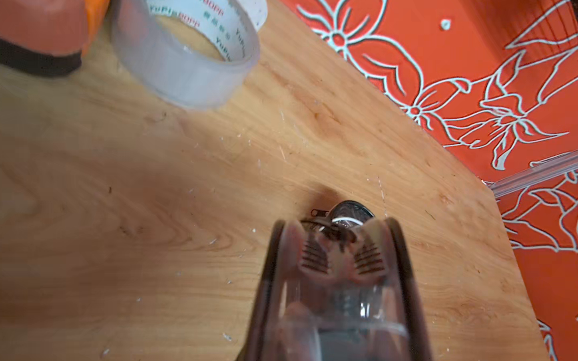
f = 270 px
Is the point at x=388, y=171 nearer to the point the photo was taken from than the point at x=97, y=25?

no

Is the point at x=146, y=202 nearer to the point the photo was taken from than the point at x=39, y=310?

no

Is the point at x=198, y=343 nearer to the point the photo was taken from than the point at x=575, y=297?

yes

If you stretched a string from the point at x=39, y=310 straight to the point at x=198, y=343, how long would it be (millimetres)? Digits only.

74

